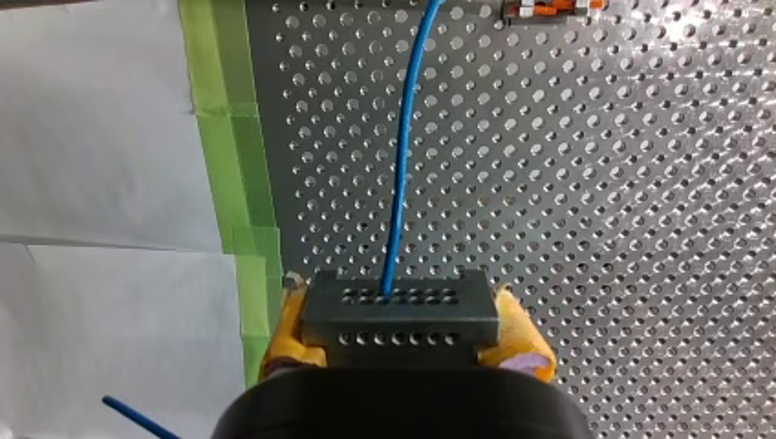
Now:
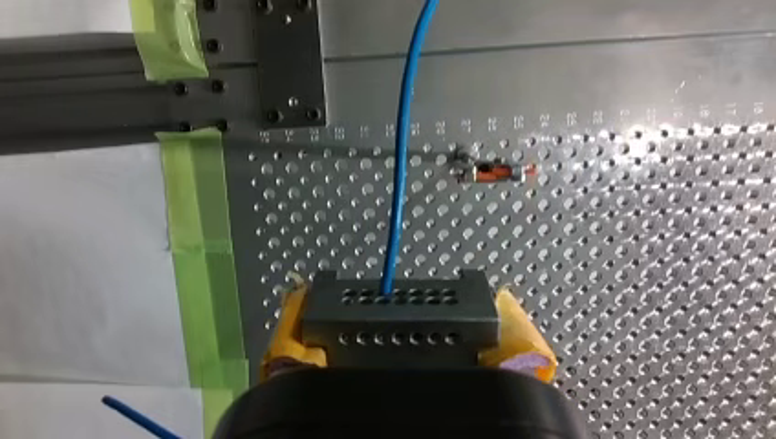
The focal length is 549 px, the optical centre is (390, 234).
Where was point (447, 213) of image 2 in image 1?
[489, 73]
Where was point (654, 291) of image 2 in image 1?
[708, 163]
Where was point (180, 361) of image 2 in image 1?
[211, 228]
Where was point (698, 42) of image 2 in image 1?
out of view
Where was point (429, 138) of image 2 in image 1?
out of view
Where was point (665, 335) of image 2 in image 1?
[714, 210]
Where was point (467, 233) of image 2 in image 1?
[510, 97]
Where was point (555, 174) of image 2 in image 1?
[612, 29]
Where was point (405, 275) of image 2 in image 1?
[440, 143]
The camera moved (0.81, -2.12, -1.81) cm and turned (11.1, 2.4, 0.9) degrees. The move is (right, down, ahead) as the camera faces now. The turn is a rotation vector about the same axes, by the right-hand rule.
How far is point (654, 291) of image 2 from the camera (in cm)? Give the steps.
In image 1: (708, 163)
Lens distortion: small
Without the rotation = (708, 163) rotated by (-11.1, -2.4, -0.9) degrees = (676, 266)
Shift in y = 266 - 291 = -25 px
Pixels from centre = 266 - 234 = 32 px
Depth = (focal length * move down - pixels from centre * move ahead) / shift = (549 * (-2.12) - 32 * (-1.81)) / (-25) = (-1163.88 - (-57.92)) / (-25) = -1105.96 / (-25) = 44.2 cm
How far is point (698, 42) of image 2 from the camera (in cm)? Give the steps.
In image 1: out of view, so can't triangulate
Estimated depth ≈ 41.3 cm
